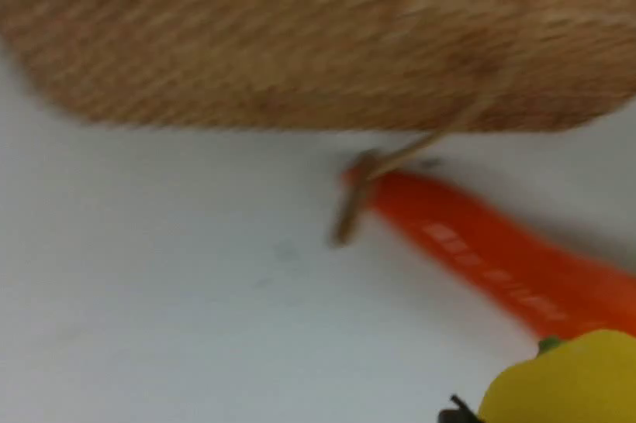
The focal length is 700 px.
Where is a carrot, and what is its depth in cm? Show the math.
Location: (568, 295)
Opposite edges: (510, 315), (546, 243)
Size in the image = √((546 − 510)² + (315 − 243)²) = 80 px
Real size ≈ 2.8 cm
Depth = focal length × real size ÷ size in the image = 700 × 2.8 ÷ 80 = 24.5 cm
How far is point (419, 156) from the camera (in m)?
0.27
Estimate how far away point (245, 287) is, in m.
0.25
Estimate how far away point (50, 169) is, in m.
0.24
